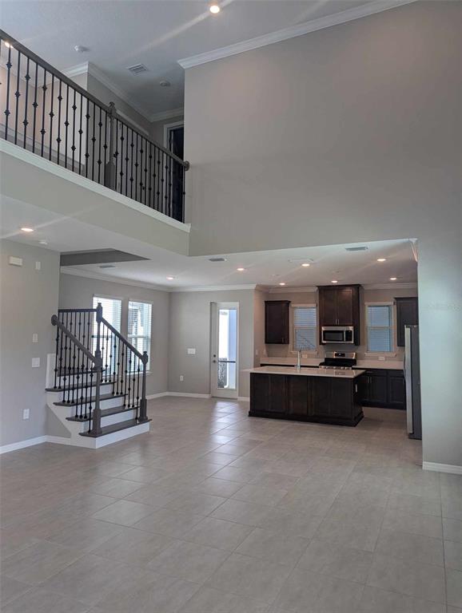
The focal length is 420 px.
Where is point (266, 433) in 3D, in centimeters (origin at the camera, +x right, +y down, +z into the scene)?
(54, 195, 638)

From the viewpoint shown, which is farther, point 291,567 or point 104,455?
point 104,455

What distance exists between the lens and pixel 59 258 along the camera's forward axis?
6211mm

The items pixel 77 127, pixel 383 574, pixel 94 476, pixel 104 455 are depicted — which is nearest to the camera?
pixel 383 574

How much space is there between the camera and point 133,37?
5.95m

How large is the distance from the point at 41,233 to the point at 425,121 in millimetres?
4722

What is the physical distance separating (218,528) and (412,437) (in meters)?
3.99

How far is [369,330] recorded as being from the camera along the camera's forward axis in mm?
9516

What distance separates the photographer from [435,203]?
192 inches

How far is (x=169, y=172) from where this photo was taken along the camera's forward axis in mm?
7867

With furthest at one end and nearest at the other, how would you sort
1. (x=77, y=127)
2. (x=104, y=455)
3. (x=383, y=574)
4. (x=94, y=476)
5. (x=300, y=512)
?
(x=77, y=127), (x=104, y=455), (x=94, y=476), (x=300, y=512), (x=383, y=574)

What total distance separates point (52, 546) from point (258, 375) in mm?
5025

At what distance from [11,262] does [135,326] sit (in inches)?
158

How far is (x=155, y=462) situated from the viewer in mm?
4910

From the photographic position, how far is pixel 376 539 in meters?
3.10

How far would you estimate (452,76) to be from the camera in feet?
15.9

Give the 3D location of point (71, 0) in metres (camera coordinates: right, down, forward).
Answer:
(-2.01, -3.86, 5.25)

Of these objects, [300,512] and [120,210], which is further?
[120,210]

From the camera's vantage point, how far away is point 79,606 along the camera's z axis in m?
2.30

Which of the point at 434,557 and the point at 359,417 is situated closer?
the point at 434,557

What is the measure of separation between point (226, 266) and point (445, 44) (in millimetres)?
4155

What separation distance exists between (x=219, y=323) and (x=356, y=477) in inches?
234

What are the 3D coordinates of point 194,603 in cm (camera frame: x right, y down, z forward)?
(-20, 166, 233)
